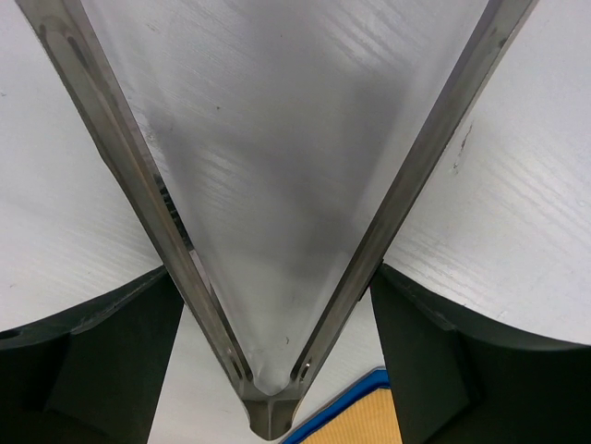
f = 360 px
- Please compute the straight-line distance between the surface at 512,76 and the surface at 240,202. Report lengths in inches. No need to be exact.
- Approximately 4 in.
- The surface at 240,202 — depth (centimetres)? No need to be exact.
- Approximately 14 cm.
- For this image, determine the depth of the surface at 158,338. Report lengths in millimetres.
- Approximately 122 mm.
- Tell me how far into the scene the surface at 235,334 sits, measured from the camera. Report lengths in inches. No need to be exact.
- Approximately 7 in.
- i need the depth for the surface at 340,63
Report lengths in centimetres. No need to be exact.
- Approximately 11 cm.
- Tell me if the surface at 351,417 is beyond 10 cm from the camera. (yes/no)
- Yes.
